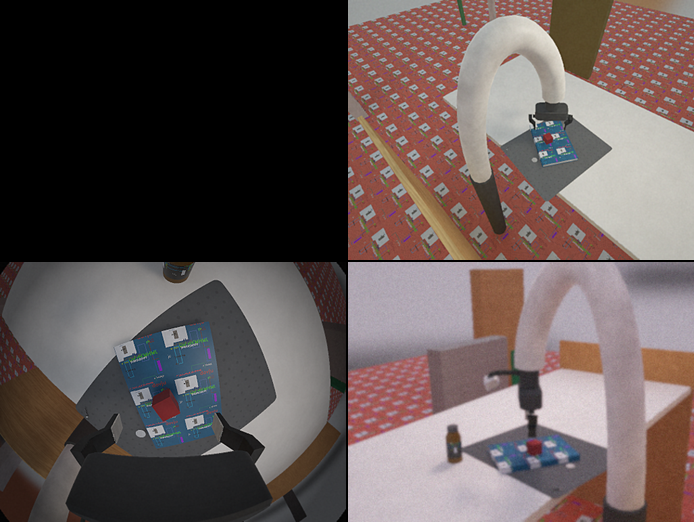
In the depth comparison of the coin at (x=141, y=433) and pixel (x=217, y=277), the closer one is pixel (x=217, y=277).
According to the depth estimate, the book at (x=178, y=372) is 0.199 metres from the camera.
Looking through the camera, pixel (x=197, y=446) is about 0.292 metres away.
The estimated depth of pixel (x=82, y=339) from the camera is 0.178 metres.
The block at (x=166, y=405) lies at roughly 0.185 metres from the camera.
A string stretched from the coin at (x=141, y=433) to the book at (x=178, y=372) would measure 0.156 metres.
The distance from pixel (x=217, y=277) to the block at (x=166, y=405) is 0.232 metres.
